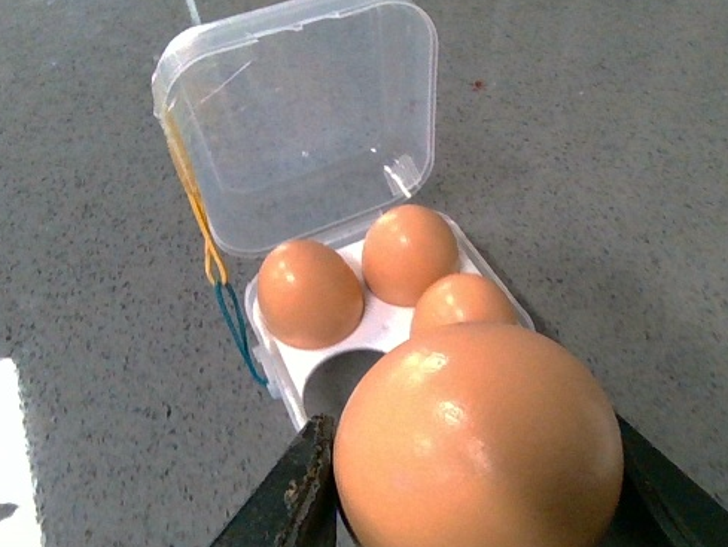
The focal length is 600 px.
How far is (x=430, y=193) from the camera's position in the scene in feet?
1.12

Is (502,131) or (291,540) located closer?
(291,540)

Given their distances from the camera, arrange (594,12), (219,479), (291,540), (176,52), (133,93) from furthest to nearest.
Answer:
(594,12) > (133,93) > (219,479) > (176,52) > (291,540)

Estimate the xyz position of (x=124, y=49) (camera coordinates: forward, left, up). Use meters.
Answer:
(0.488, 0.189, 0.177)

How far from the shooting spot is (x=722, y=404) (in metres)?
0.24

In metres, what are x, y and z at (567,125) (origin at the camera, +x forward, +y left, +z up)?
(0.373, -0.130, 0.094)

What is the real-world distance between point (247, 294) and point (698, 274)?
0.22m

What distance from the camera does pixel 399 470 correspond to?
0.07 metres

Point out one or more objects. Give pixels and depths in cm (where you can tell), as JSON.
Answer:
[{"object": "clear box", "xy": [313, 361]}, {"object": "egg", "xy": [478, 459], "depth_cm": 7.1}]

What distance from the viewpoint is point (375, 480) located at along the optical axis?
7.6 cm

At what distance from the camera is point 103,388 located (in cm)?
27.6

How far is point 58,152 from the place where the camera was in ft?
1.31

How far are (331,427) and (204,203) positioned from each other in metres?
0.15

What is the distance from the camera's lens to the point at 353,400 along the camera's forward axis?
8.6cm

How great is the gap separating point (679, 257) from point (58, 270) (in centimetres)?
32.8

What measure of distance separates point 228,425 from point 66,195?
0.20 meters

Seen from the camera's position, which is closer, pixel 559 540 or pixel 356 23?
pixel 559 540

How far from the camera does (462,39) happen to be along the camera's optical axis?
0.46 metres
